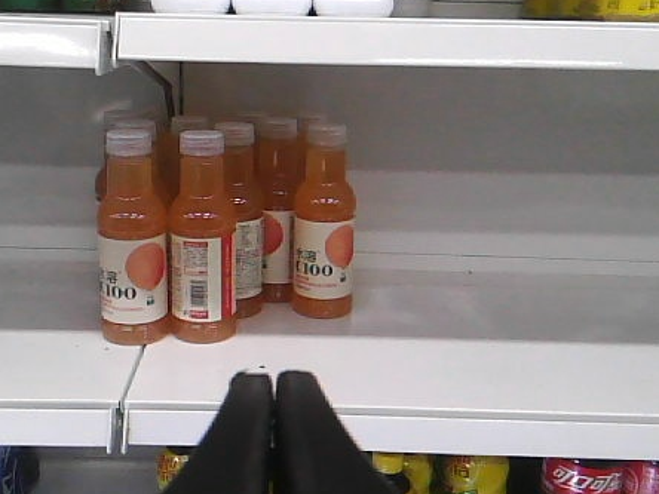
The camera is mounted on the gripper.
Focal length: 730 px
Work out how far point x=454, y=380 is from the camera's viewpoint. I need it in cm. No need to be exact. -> Maybe 65 centimetres.
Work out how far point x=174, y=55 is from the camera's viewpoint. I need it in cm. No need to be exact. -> Maybe 48 centimetres.
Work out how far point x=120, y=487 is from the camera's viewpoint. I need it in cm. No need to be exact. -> Maybe 94 centimetres.
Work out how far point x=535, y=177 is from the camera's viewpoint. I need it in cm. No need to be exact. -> Maybe 90 centimetres.
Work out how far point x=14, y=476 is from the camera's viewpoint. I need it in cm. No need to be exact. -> Maybe 82 centimetres.
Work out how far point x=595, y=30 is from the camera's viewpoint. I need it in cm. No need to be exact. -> Maybe 49 centimetres.
